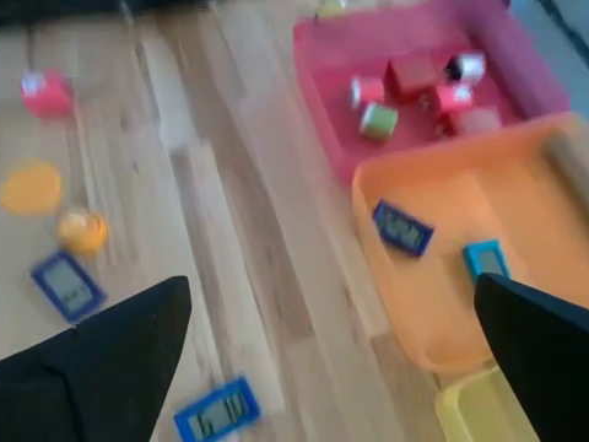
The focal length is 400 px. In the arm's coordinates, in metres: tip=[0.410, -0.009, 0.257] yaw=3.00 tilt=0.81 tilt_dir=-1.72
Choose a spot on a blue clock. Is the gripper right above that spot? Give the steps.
Blue clock: pixel (59, 275)
Where the gripper would land: (312, 374)
Error right in the picture ≈ -0.227 m
Error up in the picture ≈ 0.078 m
Picture right, in the arm's axes = (cos(yaw), sin(yaw)) = (cos(3.00), sin(3.00)) = (-0.990, 0.141)
Picture up, in the arm's axes = (-sin(yaw), cos(yaw)) = (-0.141, -0.990)
Move = error right * picture right + error up * picture up = -0.227 * (-0.990, 0.141) + 0.078 * (-0.141, -0.990) = (0.214, -0.109) m
Target = tip + move = (0.410, -0.009) + (0.214, -0.109) = (0.624, -0.118) m
Distance to move = sqrt(0.214^2 + (-0.109)^2) = 0.240 m
Lined up (within 0.02 m)? 0.240 >= 0.02, so no
